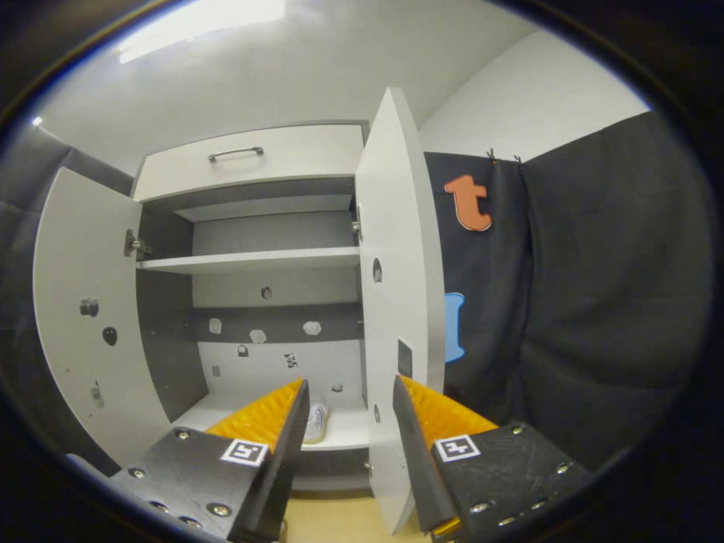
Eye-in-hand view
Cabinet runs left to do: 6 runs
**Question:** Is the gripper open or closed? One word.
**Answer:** Open

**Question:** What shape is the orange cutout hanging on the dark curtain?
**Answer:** It's shaped like a lowercase letter t.

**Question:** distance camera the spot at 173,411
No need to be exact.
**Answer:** 38 cm

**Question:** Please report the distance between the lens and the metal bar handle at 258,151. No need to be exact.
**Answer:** 40 cm

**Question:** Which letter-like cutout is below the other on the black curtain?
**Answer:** the blue one

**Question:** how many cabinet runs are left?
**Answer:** 6 runs

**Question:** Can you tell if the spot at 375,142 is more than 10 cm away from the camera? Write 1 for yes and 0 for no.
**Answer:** 1

